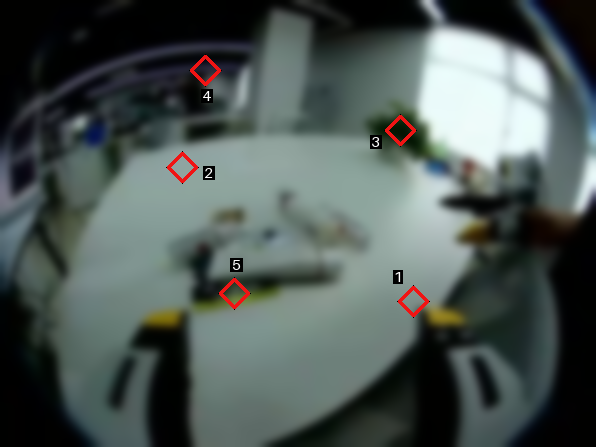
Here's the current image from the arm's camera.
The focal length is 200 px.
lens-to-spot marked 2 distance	58.5 centimetres
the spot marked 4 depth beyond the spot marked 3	305.0 centimetres
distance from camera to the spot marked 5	23.4 centimetres
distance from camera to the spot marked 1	25.1 centimetres
